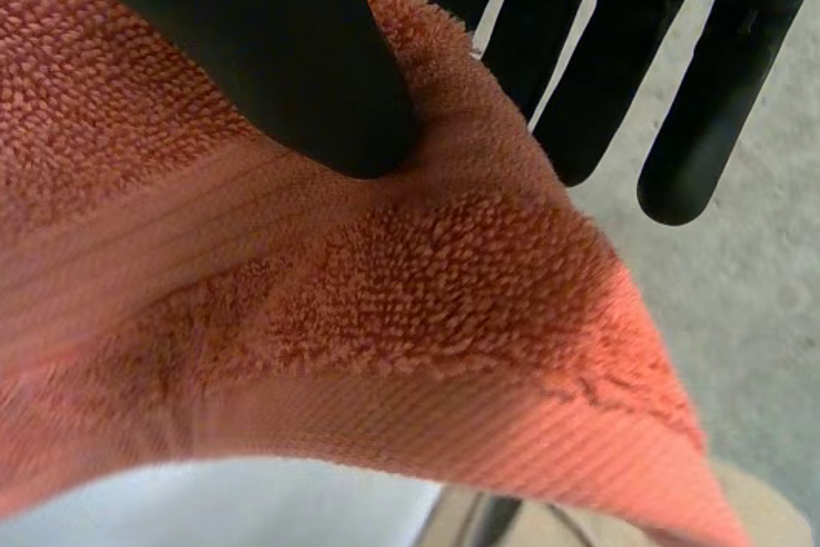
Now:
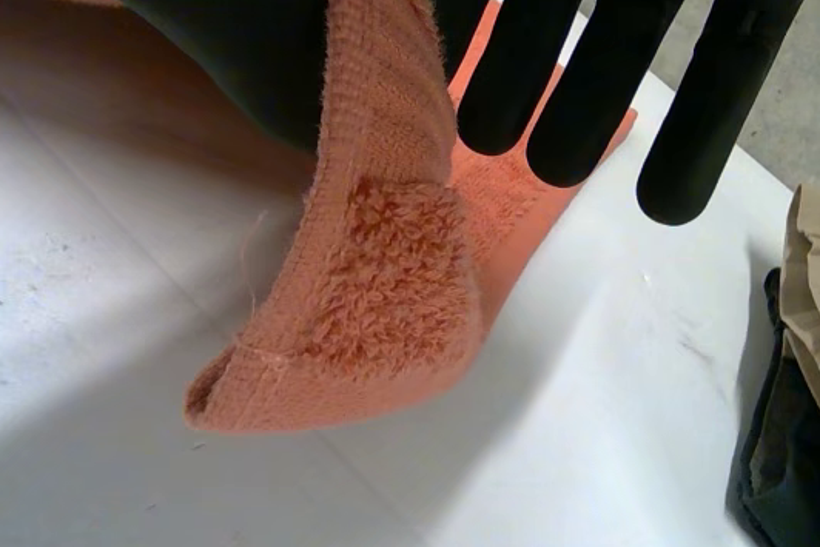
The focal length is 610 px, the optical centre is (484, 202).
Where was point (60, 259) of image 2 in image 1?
out of view
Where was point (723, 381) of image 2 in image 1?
out of view
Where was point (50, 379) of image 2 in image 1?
out of view
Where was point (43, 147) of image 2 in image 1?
out of view
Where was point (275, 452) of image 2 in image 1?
out of view
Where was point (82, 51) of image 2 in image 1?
out of view
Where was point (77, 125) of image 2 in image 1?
out of view
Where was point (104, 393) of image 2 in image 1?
out of view
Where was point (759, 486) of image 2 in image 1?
out of view
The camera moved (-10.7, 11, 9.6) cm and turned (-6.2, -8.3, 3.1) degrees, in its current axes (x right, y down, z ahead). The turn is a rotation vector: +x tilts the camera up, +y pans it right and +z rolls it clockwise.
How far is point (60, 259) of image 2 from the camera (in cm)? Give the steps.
Same point in image 1: out of view, so can't triangulate
Estimated depth ≈ 13.6 cm
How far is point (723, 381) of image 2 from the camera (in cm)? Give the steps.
Same point in image 1: out of view, so can't triangulate
Estimated depth ≈ 25.6 cm
